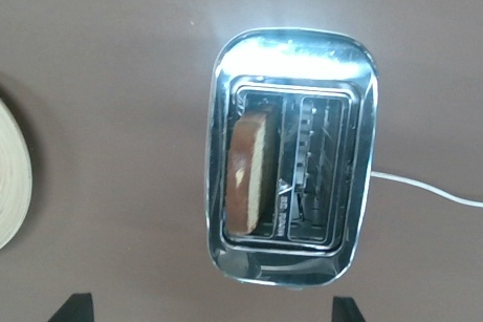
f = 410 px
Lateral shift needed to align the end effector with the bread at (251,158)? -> right 1.9 centimetres
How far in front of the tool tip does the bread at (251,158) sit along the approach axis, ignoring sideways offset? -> roughly 17.1 centimetres
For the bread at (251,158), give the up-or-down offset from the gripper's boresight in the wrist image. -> up 3.9 centimetres
